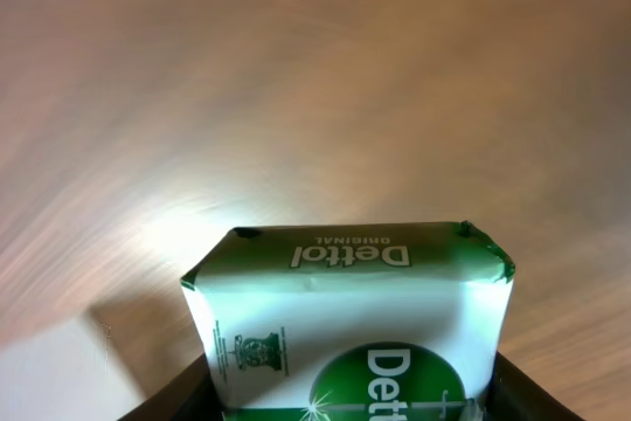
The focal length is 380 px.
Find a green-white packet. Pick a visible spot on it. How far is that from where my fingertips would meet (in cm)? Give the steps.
Where the fingertips would meet: at (361, 348), depth ≈ 9.5 cm
Green-white packet: at (348, 313), depth ≈ 6.3 cm
Forward = object depth − fingertip depth = 6.3 − 9.5 = -3.2 cm
Right of the fingertips ≈ -0.2 cm
Down from the fingertips ≈ -1.8 cm
Distance = √(forward² + right² + down²) = √((-3.2)² + (-0.2)² + (-1.8)²) = 3.7 cm
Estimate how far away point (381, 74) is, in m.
0.217
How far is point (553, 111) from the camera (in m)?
0.197
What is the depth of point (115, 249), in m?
0.306
